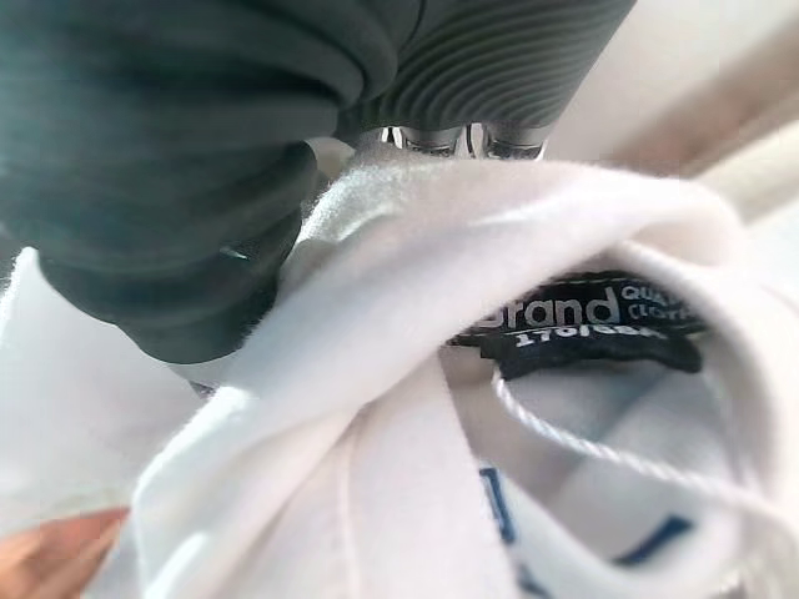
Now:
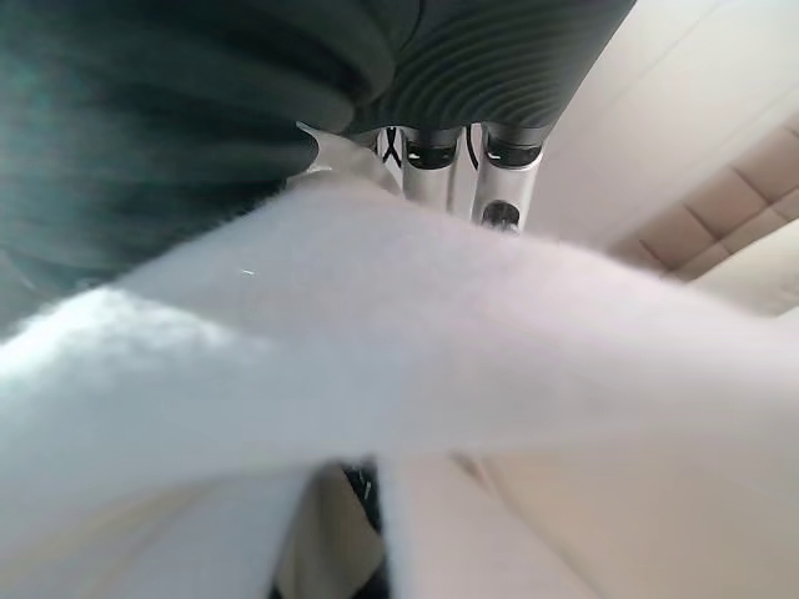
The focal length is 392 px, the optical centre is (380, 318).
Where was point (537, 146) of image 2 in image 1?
on the gripper
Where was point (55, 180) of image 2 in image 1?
out of view
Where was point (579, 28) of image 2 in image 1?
on the gripper
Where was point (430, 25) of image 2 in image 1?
on the gripper
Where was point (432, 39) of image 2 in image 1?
on the gripper
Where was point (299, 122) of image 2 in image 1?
on the gripper
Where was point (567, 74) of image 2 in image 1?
on the gripper
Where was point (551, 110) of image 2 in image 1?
on the gripper
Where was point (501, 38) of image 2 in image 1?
on the gripper
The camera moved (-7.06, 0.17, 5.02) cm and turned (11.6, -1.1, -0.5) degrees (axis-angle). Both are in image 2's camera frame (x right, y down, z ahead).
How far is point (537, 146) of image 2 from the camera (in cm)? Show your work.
Same point in image 1: it moves with the camera, so can't triangulate
Depth by eye ≈ 10.6 cm
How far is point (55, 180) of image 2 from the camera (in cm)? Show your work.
Same point in image 1: out of view, so can't triangulate
Depth by eye ≈ 4.6 cm
